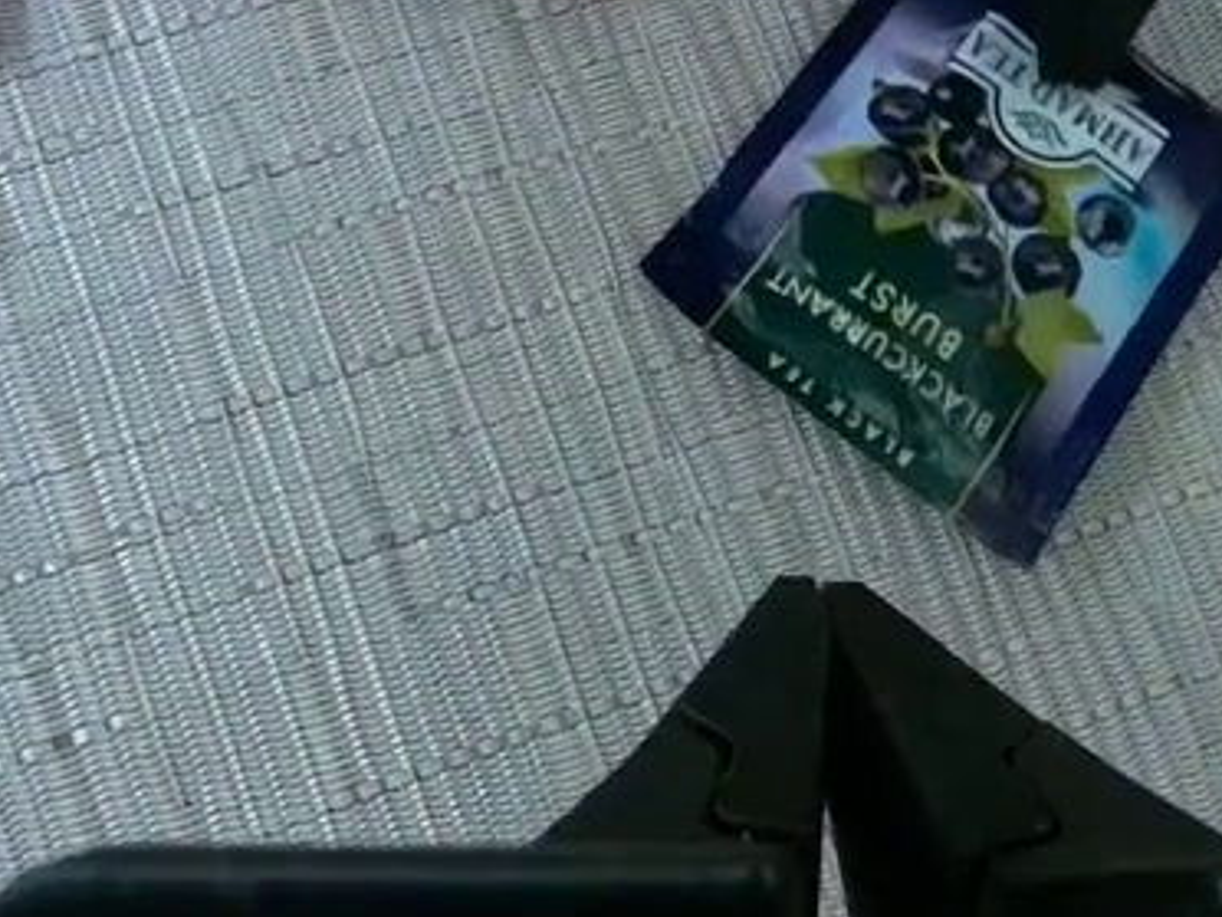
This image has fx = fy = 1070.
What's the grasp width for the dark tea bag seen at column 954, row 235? 64 mm.
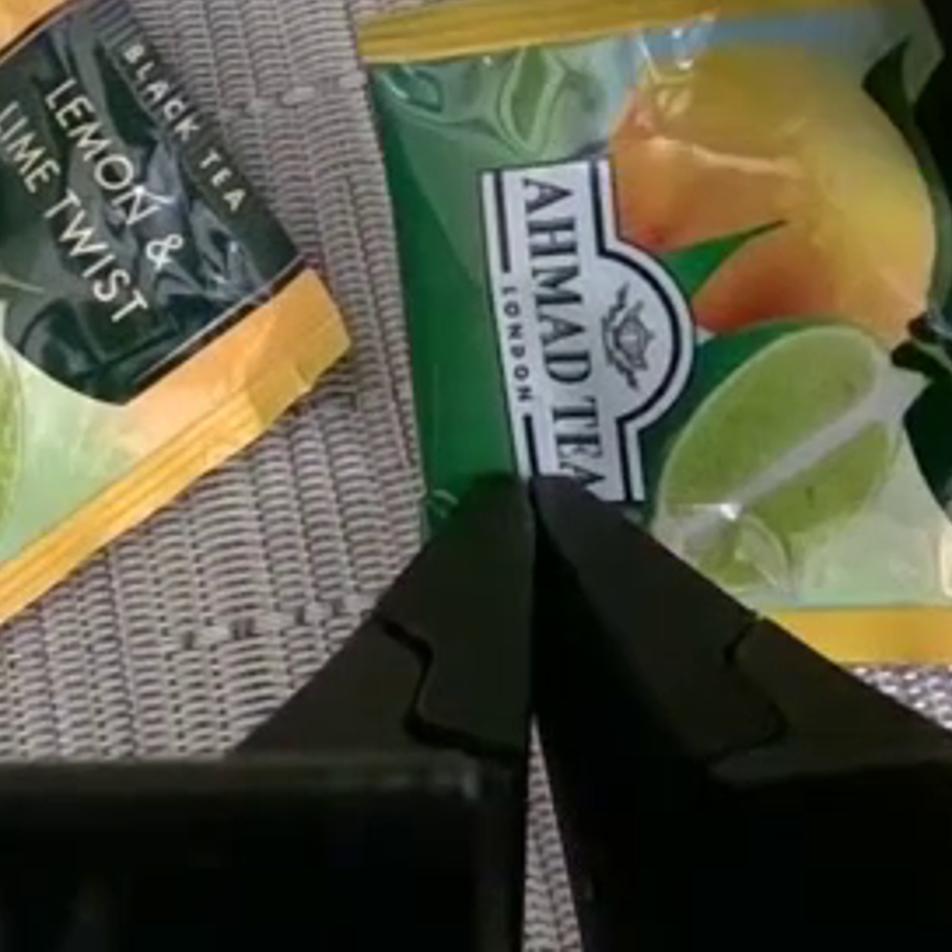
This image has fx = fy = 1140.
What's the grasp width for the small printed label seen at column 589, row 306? 16 mm.
